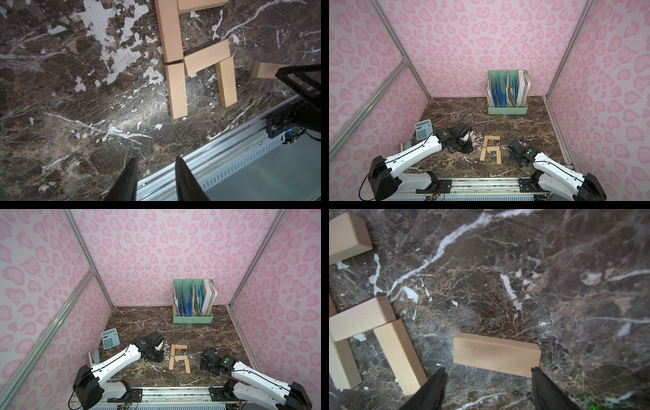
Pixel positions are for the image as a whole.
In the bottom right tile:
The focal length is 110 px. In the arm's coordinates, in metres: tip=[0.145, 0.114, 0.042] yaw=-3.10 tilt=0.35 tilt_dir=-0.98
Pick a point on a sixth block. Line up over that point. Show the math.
Sixth block: pixel (496, 357)
Where the gripper would land: (493, 359)
Offset right in the image ~ 0.004 m
Offset up in the image ~ 0.002 m
Image right, in the arm's axes = (cos(yaw), sin(yaw)) = (cos(-3.10), sin(-3.10)) = (-0.999, -0.042)
Image up, in the arm's axes = (-sin(yaw), cos(yaw)) = (0.042, -0.999)
Move = offset right * image right + offset up * image up = 0.004 * (-0.999, -0.042) + 0.002 * (0.042, -0.999) = (-0.004, -0.002) m
Goal = tip + move = (0.145, 0.114) + (-0.004, -0.002) = (0.141, 0.112) m
Length of the move = sqrt((-0.004)**2 + (-0.002)**2) = 0.004 m
Lined up before moving (within 0.02 m)? 0.004 < 0.02, so yes
